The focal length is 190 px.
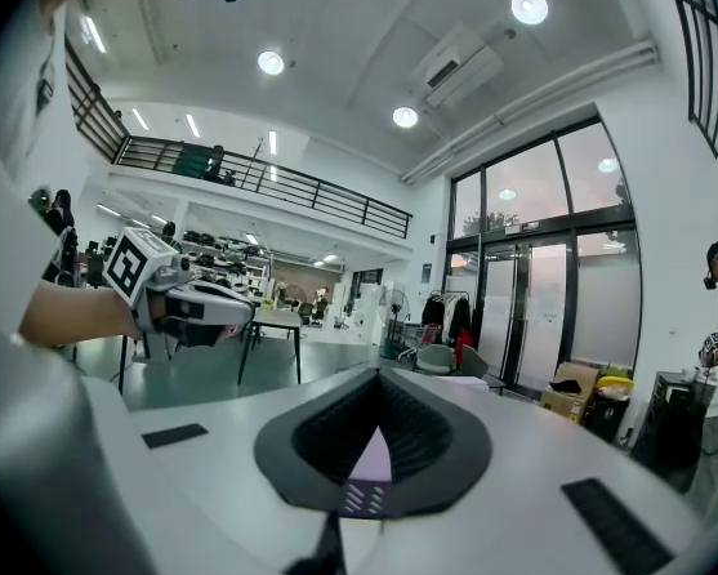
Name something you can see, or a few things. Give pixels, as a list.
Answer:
- knife [370, 460]

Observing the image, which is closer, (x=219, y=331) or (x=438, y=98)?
(x=219, y=331)

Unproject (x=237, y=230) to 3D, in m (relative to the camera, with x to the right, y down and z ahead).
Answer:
(-3.801, -1.718, 5.468)

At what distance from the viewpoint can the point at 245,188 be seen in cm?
377.6

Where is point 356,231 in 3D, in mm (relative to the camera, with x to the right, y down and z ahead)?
(-74, -1337, 4525)

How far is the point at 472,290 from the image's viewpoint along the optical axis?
3443 millimetres

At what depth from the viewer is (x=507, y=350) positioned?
258.3 centimetres

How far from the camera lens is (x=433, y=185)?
4550 mm

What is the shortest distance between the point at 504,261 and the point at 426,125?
396.4 cm

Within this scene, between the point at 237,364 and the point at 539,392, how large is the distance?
175.13 inches

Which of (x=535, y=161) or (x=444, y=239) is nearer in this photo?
(x=535, y=161)

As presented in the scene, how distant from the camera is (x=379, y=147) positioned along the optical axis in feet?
15.670

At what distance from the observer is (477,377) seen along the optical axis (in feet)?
5.938

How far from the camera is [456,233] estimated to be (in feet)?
13.412

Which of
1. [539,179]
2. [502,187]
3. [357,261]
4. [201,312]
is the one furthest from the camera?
[357,261]

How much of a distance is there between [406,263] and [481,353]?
2999 millimetres

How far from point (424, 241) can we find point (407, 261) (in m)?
0.756

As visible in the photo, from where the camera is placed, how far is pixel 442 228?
164.28 inches
